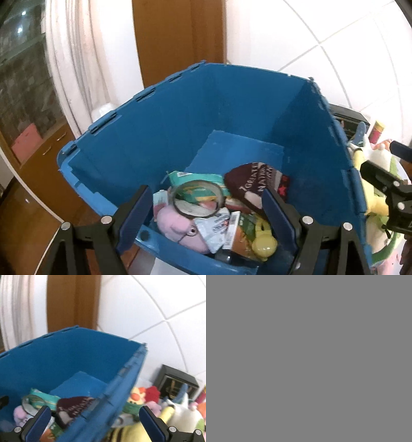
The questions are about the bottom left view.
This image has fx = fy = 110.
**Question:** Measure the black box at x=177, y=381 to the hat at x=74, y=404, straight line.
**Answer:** 55.4 cm

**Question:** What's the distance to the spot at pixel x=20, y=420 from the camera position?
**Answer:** 22.8 cm

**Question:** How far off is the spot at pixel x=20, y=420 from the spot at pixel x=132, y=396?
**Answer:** 47.1 cm

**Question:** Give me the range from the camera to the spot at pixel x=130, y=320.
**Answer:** 65.4 cm

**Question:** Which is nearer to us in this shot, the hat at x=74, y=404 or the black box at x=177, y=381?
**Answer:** the hat

